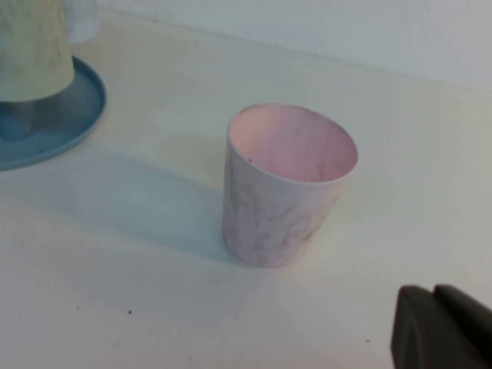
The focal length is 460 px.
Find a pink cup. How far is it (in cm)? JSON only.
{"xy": [269, 211], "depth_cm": 23.9}
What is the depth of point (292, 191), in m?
0.224
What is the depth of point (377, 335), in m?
0.266
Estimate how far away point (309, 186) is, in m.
0.221
